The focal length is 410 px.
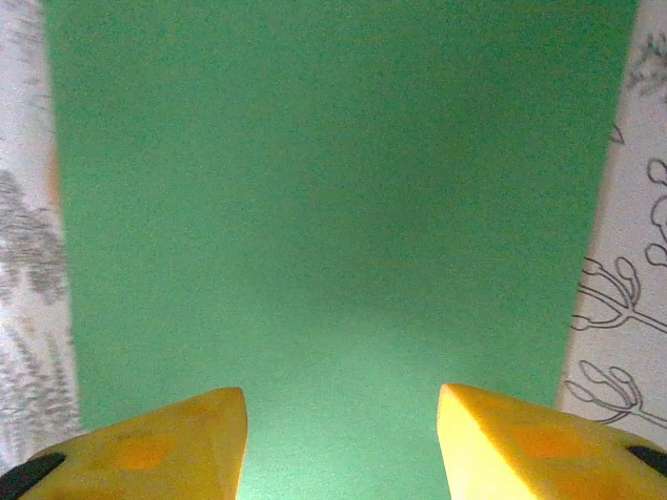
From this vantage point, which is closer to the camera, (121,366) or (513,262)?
(513,262)

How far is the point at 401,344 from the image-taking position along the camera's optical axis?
108 mm

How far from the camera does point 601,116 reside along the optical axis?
78 mm

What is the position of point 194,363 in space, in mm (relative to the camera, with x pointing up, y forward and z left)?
(-42, 150, 51)

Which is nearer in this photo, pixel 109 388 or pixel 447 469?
pixel 447 469

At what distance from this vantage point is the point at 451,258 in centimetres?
9.7

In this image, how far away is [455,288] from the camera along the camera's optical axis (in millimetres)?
98

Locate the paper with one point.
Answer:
(335,208)

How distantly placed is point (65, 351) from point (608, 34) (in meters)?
0.237

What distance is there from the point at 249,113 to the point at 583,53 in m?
0.082

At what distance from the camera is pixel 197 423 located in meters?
0.073

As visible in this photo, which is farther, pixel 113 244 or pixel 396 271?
pixel 113 244

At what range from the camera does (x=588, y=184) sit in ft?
0.267

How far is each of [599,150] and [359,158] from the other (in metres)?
0.052

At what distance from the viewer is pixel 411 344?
106 millimetres

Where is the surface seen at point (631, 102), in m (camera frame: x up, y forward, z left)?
(0.028, 0.076, -0.056)

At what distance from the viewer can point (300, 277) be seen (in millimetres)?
119

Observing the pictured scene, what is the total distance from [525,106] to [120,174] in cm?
13.8
